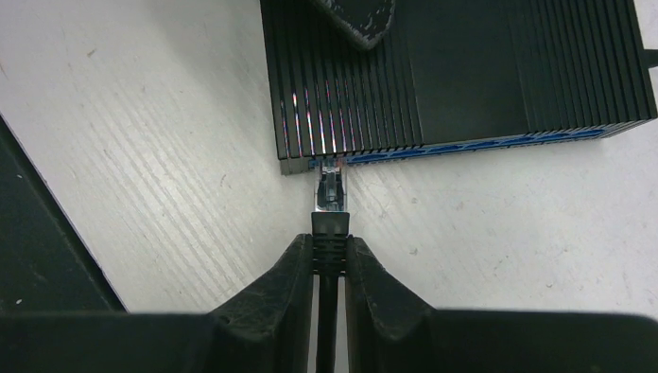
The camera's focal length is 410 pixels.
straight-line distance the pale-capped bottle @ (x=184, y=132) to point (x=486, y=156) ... Can't see any pale-capped bottle
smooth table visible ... Yes
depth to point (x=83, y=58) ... 16.6 cm
